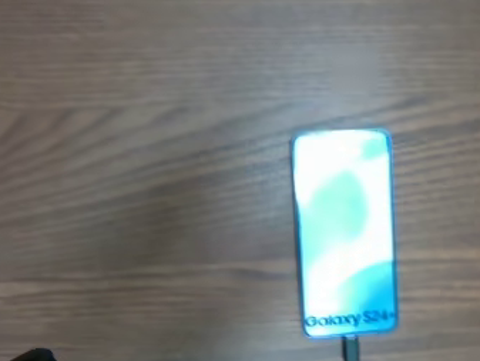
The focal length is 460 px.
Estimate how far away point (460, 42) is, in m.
0.367
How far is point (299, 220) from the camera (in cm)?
35.4
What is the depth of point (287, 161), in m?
0.358
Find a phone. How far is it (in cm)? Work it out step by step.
Pixel: (341, 159)
Edges: (340, 130), (349, 334)
Span in the image = sqrt((349 - 340)**2 + (334 - 130)**2) = 204 px
Actual span ~ 15.8 cm
Depth = focal length * actual span / span in the image = 460 * 15.8 / 204 = 35.6 cm
